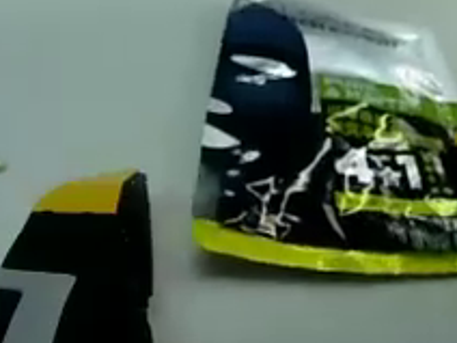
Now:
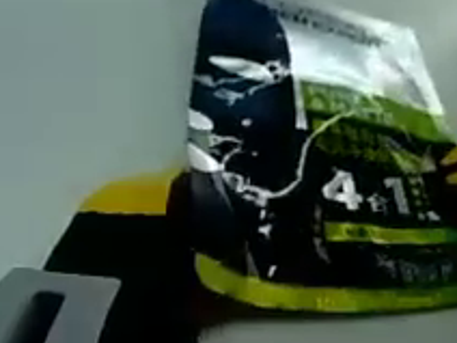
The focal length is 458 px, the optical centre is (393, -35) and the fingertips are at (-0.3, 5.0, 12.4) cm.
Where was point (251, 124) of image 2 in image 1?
[268, 109]
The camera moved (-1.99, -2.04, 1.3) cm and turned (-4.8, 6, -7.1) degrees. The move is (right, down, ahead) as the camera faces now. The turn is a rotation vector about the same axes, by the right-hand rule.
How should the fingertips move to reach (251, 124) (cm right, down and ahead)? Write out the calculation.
Match in image 1: (268, 109)
Lens distortion: large, but it mostly cancels out here
With the camera's turn undone = (268, 109) rotated by (4.8, -6, 7.1) degrees = (203, 53)
Parallax in y = 53 − 124 = -71 px
Pixels from centre = 53 − (-35) = 88 px
Depth = (focal length × move down − pixels from centre × move ahead) ÷ parallax = (458 × (-2.04) − 88 × 1.3) ÷ (-71) = (-934.32 − 114.4) ÷ (-71) = -1048.72 ÷ (-71) = 14.8 cm
Right of the camera ≈ -5.0 cm
Down from the camera ≈ 5.6 cm
From the fingertips = (right, down, depth) − fingertips = (-5.0, 5.6, 14.8) − (-0.3, 5.0, 12.4) = (-4.7, 0.6, 2.4) cm
If I closed now, would that point be between the fingertips? no
